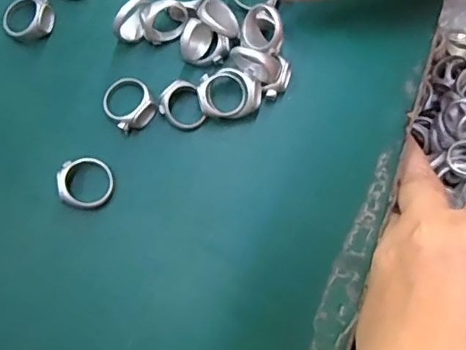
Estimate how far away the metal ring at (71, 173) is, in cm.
24.8
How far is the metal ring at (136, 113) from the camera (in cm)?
26.0
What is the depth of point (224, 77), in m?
0.250
